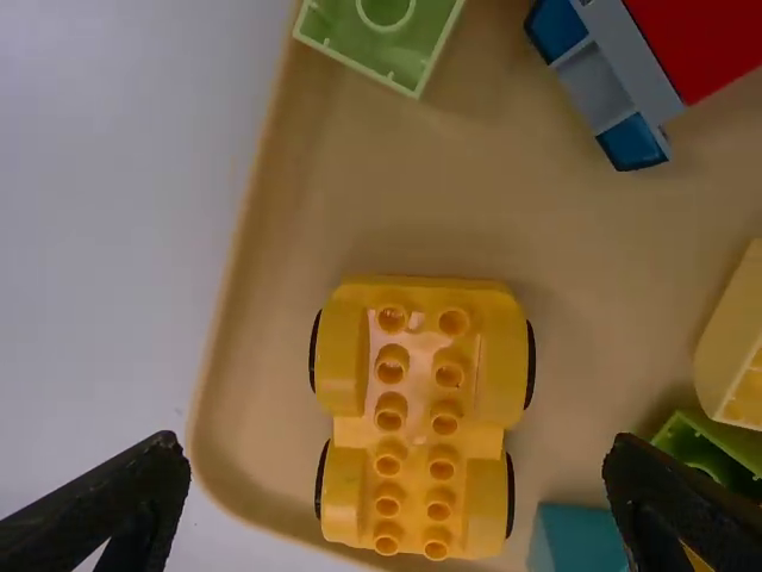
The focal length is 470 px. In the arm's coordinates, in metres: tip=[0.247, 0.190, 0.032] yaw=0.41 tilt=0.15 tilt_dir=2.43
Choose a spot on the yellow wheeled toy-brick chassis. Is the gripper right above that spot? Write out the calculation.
Yellow wheeled toy-brick chassis: pixel (417, 412)
Going straight down, the gripper lands at: (402, 367)
Gap right in the picture ≈ 0.005 m
Gap up in the picture ≈ -0.016 m
Picture right, in the arm's axes = (cos(yaw), sin(yaw)) = (cos(0.41), sin(0.41)) = (0.917, 0.399)
Picture up, in the arm's axes = (-sin(yaw), cos(yaw)) = (-0.399, 0.917)
Move = gap right · picture right + gap up · picture up = 0.005 · (0.917, 0.399) + (-0.016) · (-0.399, 0.917) = (0.011, -0.013) m
Goal = tip + move = (0.247, 0.190) + (0.011, -0.013) = (0.258, 0.177) m
Distance to move = √(0.011² + (-0.013)²) = 0.017 m
Lined up (within 0.02 m)? 0.017 < 0.02, so yes
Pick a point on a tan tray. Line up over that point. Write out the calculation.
Tan tray: pixel (453, 201)
Going straight down, the gripper lands at: (402, 367)
Gap right in the picture ≈ 0.015 m
Gap up in the picture ≈ 0.044 m
Picture right, in the arm's axes = (cos(yaw), sin(yaw)) = (cos(0.41), sin(0.41)) = (0.917, 0.399)
Picture up, in the arm's axes = (-sin(yaw), cos(yaw)) = (-0.399, 0.917)
Move = gap right · picture right + gap up · picture up = 0.015 · (0.917, 0.399) + 0.044 · (-0.399, 0.917) = (-0.004, 0.046) m
Goal = tip + move = (0.247, 0.190) + (-0.004, 0.046) = (0.243, 0.236) m
Distance to move = √((-0.004)² + 0.046²) = 0.046 m
Lined up to begin with (within 0.02 m)? 0.046 ≥ 0.02, so no
